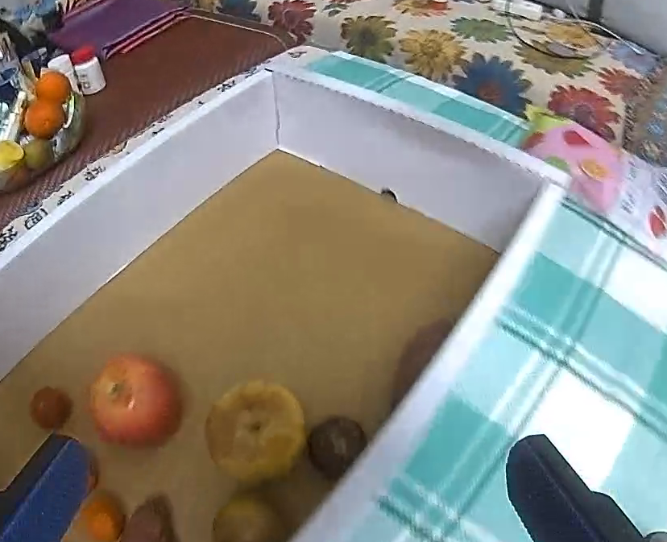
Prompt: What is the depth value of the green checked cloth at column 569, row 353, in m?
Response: around 0.371 metres

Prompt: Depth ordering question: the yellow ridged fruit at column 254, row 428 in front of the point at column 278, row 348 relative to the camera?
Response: yes

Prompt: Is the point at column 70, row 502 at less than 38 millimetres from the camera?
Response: no

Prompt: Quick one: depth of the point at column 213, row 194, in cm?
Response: around 49.1 centimetres

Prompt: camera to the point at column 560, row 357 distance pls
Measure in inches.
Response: around 14.5 inches

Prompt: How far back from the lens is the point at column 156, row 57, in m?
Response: around 0.896 metres

